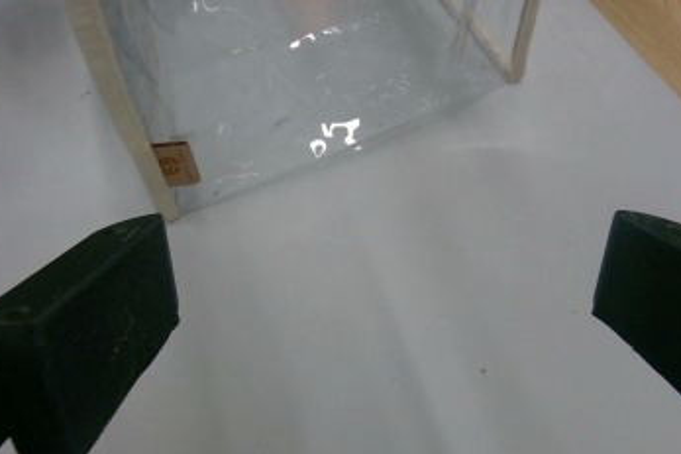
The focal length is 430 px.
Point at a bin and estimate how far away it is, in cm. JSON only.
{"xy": [303, 89], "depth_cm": 29.0}
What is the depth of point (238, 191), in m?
0.259
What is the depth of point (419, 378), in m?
0.215
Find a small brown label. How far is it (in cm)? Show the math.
Location: (175, 164)
Edges: (160, 168), (194, 157)
Span in pixels = sqrt((194 - 160)^2 + (168 - 157)^2) = 36 px
Real span: about 1.8 cm
Distance = focal length * real span / span in pixels = 430 * 1.8 / 36 = 21.5 cm
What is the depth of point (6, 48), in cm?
31.1
